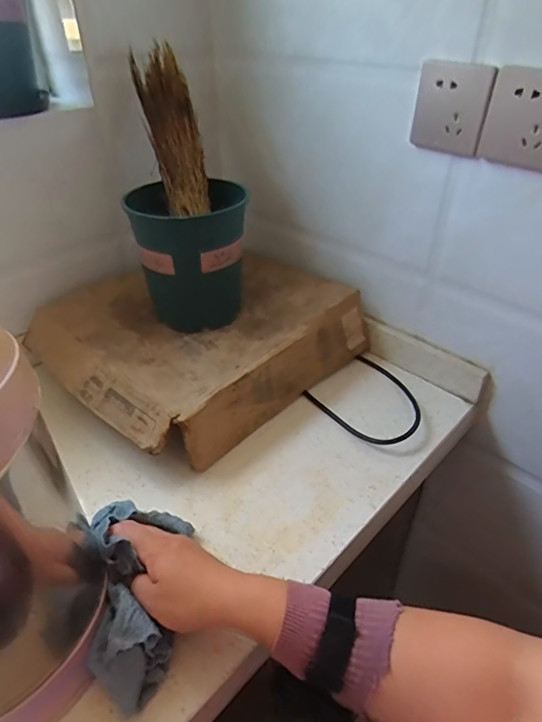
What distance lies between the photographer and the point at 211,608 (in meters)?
0.373

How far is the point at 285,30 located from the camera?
0.670 m

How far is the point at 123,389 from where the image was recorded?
576 millimetres

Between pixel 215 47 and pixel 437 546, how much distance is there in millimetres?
914

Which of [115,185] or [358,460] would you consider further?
[115,185]

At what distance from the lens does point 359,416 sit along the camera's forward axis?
0.645 meters

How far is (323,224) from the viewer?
2.403ft

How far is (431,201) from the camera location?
22.95 inches

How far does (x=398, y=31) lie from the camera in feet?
1.720

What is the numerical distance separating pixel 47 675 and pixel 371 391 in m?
0.491

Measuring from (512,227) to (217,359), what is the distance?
0.390 m

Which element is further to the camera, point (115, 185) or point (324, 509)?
point (115, 185)

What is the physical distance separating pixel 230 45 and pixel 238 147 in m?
0.147

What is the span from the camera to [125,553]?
0.416 meters

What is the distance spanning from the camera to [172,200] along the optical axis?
65.5cm

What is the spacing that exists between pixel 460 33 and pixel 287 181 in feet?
1.014

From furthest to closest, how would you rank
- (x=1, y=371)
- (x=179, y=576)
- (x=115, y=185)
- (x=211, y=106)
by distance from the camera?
(x=211, y=106), (x=115, y=185), (x=179, y=576), (x=1, y=371)

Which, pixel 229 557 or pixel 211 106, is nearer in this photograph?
pixel 229 557

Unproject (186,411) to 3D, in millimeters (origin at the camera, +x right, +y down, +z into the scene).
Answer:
(-96, 57, 538)

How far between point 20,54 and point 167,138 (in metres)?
0.196

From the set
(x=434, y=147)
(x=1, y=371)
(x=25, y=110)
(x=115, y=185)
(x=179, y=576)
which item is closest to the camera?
(x=1, y=371)

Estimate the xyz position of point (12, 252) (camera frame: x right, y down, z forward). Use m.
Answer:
(-0.360, -0.151, 0.657)

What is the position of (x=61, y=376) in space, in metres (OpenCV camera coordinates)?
(-0.276, 0.020, 0.623)
